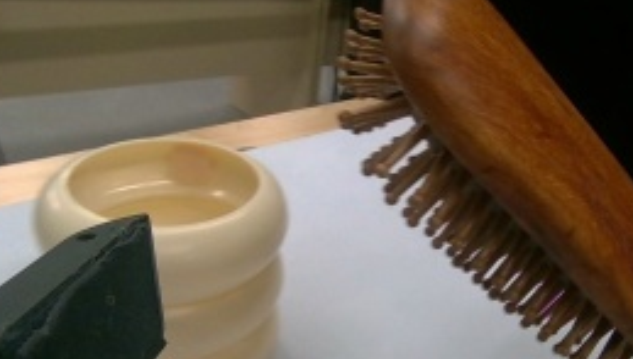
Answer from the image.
Query: Determine whether the cup @ (177,262) or point (333,338) is closer to the camera.
Result: cup @ (177,262)
Query: Estimate how far from the lens point (314,313) is. (Unit: inches) Number only.
Result: 12.4
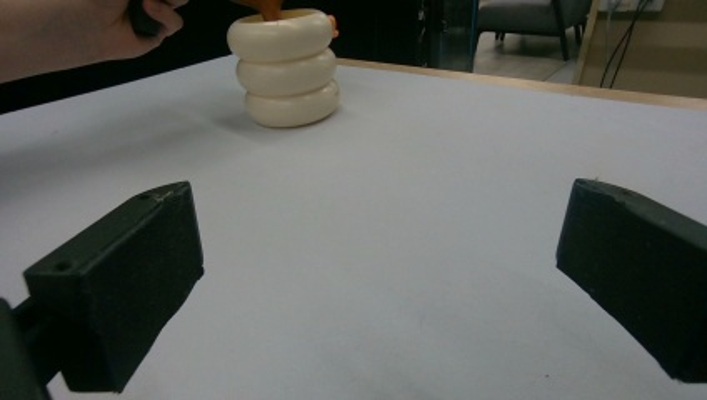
Query: Determine whether the cup @ (287,70) or point (497,64) is closer to the camera.
Result: cup @ (287,70)
Query: Estimate how far from the lens point (92,102) is. (Unit: inches) Number only.
Result: 20.1
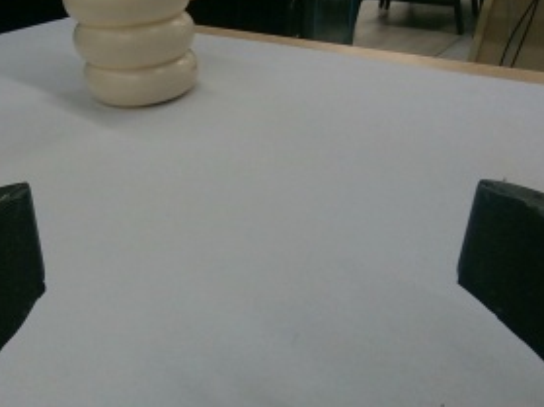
Query: Determine whether point (316,298) or the cup @ (131,37) is closer to the camera.
Result: point (316,298)
Query: Estimate how far from the lens point (527,76) is. (Unit: inches) Number only.
Result: 16.9
